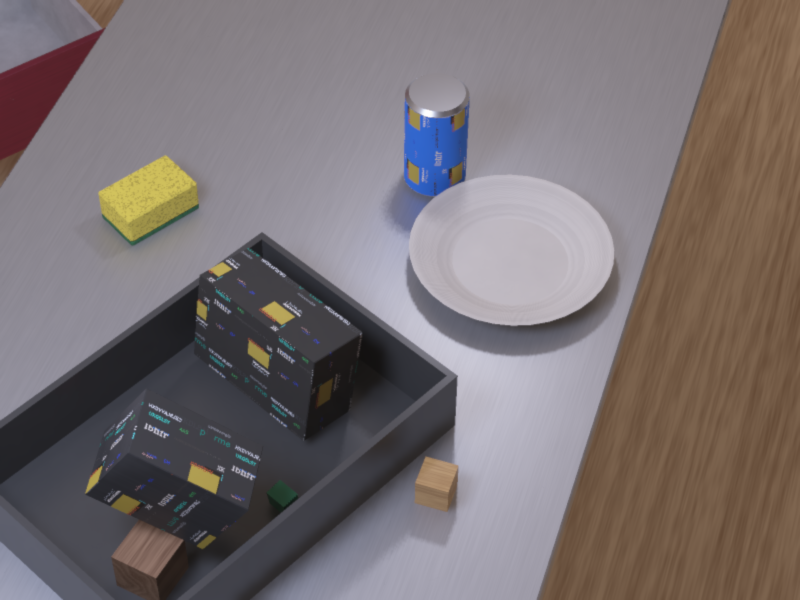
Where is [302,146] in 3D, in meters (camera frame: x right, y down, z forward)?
(-0.106, -0.166, 1.969)

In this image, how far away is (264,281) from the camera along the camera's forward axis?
5.566 feet

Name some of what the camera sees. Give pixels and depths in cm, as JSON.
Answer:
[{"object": "cube", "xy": [149, 562], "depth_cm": 156.1}, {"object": "sponge", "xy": [149, 200], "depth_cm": 186.0}]

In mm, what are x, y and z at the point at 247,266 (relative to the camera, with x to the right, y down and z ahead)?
(-143, -32, 1709)

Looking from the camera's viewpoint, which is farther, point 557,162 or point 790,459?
point 790,459

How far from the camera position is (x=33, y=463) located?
5.528 ft

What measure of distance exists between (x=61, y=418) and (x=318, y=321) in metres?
0.26

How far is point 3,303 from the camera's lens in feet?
5.96

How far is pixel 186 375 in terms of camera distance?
175.5cm

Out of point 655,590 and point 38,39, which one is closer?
point 655,590

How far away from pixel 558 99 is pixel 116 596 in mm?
773

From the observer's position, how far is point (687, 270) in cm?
269.6

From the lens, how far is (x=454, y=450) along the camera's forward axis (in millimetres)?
1702

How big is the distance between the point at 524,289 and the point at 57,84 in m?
1.00

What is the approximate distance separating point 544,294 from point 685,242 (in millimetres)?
954

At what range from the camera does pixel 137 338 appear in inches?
67.22

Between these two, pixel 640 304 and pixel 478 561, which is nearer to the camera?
pixel 478 561

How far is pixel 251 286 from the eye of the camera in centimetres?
168.9
